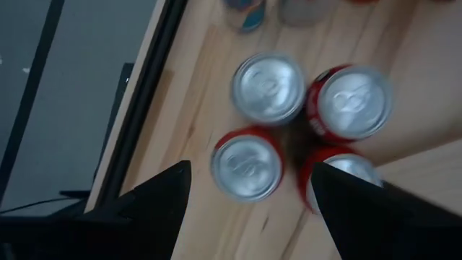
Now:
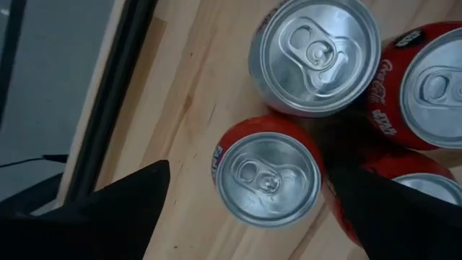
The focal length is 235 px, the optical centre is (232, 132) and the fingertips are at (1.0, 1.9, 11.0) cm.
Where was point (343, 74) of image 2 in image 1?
[286, 97]
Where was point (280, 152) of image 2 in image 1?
[253, 149]
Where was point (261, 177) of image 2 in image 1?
[243, 166]
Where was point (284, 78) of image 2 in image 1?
[251, 102]
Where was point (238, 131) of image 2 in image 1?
[226, 137]
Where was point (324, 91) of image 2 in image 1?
[277, 107]
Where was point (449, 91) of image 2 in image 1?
[347, 103]
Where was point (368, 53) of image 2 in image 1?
[298, 84]
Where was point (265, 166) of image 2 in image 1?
[244, 159]
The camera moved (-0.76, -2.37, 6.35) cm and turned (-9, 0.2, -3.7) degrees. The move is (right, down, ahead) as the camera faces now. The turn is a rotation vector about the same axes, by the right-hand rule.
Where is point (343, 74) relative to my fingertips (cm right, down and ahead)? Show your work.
Match in image 1: (286, 97)
Lens distortion: small
Corrected for the turn = (286, 97) rotated by (9, -0.2, 3.7) degrees = (290, 62)
Shift in x = 290 - 343 = -53 px
Pixels from centre = 290 - 232 = 58 px
Depth = (focal length * move right - pixels from centre * move ahead) / shift = (235 * (-0.76) - 58 * 6.35) / (-53) = (-178.6 - 368.3) / (-53) = -546.9 / (-53) = 10.3 cm
Right of the camera = (x - centre x) * depth / focal length = (343 - 232) * 10.3 / 235 = 4.9 cm
Down from the camera = (y - centre y) * depth / focal length = (74 - 132) * 10.3 / 235 = -2.5 cm
Offset = (right, down, depth) - fingertips = (4.9, -2.5, 10.3) - (1.0, 1.9, 11.0) = (3.9, -4.4, -0.7) cm
If I closed now, would that point be between the fingertips? no
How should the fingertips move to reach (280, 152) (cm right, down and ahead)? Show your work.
Match in image 1: (253, 149)
Lens distortion: small
Corrected for the turn = (253, 149) rotated by (9, -0.2, 3.7) degrees = (252, 113)
Shift in y = 113 - 152 = -39 px
Pixels from centre = 113 - 132 = -19 px
Depth = (focal length * move down - pixels from centre * move ahead) / shift = (235 * (-2.37) - (-19) * 6.35) / (-39) = (-556.95 - (-120.65)) / (-39) = -436.3 / (-39) = 11.2 cm
Right of the camera = (x - centre x) * depth / focal length = (280 - 232) * 11.2 / 235 = 2.3 cm
Down from the camera = (y - centre y) * depth / focal length = (152 - 132) * 11.2 / 235 = 1.0 cm
Offset = (right, down, depth) - fingertips = (2.3, 1.0, 11.2) - (1.0, 1.9, 11.0) = (1.3, -0.9, 0.2) cm
If I closed now, would that point be between the fingertips? maybe
